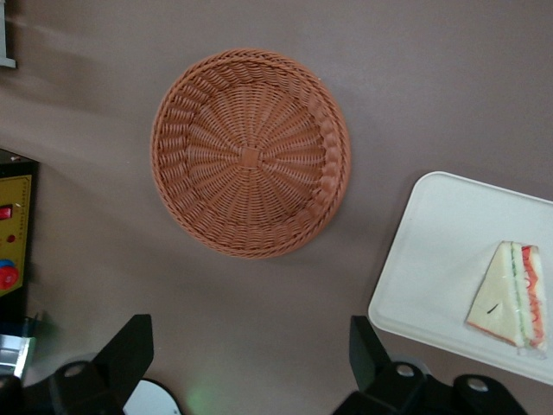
What's the lateral misalignment of the cream rectangular tray near column 455, row 220 relative to the jaws?
[A] 27.4 cm right
[B] 27.4 cm left
[A]
Does the round reddish-brown wicker basket near column 251, row 140 lie on the left-hand or right-hand side of the gripper?
[A] right
[B] left
[B]
In its own camera frame, must the tool tip rise or drop to point straight at the round reddish-brown wicker basket near column 251, row 140?
[A] down
[B] up
[B]
In the direction the gripper is pointing, how far off is the round reddish-brown wicker basket near column 251, row 140?
[A] 4.9 cm
[B] 18.6 cm
[C] 36.2 cm
[D] 9.6 cm
[C]
